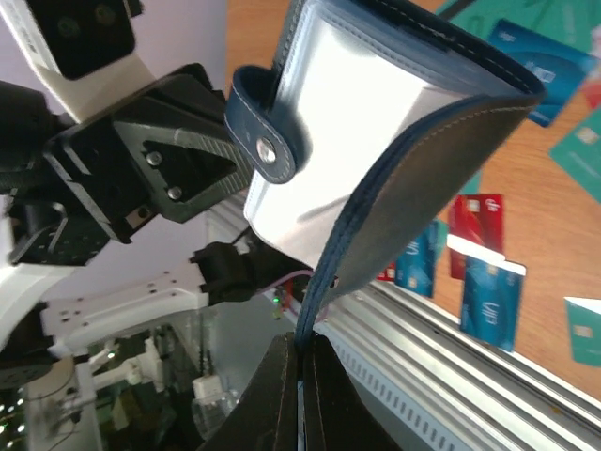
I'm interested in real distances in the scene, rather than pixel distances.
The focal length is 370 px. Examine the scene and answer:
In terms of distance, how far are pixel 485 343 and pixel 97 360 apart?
1.41m

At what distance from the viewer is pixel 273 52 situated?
0.56m

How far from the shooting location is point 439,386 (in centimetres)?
40.4

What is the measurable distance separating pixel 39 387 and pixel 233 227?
0.60 meters

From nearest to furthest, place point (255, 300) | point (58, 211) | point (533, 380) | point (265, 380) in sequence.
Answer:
point (265, 380) < point (58, 211) < point (533, 380) < point (255, 300)

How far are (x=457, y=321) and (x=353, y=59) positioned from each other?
13.61 inches

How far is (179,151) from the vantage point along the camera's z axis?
0.615 ft

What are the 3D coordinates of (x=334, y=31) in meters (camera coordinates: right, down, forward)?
(0.010, -0.052, 0.100)

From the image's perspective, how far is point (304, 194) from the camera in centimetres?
13.6

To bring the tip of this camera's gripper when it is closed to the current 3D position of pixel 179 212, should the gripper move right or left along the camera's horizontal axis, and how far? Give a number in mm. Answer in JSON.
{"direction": "left", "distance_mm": 64}

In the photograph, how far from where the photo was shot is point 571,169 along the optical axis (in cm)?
27.6

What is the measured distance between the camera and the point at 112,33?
0.17 m

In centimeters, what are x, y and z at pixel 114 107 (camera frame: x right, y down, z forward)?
(-9.3, -5.8, 18.5)

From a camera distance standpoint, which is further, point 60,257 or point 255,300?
point 255,300

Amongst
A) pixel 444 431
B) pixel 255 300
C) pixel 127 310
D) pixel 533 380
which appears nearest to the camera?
pixel 533 380

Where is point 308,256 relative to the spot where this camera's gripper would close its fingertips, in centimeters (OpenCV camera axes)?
(0.4, -1.9, 6.1)

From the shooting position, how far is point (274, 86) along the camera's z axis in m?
0.13

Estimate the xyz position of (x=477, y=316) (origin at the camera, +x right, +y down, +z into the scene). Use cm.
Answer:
(17.5, 9.1, 35.7)

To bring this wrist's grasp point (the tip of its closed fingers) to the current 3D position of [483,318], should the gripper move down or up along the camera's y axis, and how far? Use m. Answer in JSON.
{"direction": "down", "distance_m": 0.059}

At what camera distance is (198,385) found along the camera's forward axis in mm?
934

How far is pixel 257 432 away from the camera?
0.05m

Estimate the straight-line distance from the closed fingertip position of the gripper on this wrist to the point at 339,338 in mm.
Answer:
459

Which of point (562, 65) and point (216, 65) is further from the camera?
point (216, 65)

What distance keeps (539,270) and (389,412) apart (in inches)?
10.84

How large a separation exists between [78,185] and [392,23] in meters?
0.16

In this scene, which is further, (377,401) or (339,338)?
(339,338)

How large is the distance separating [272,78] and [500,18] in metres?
0.27
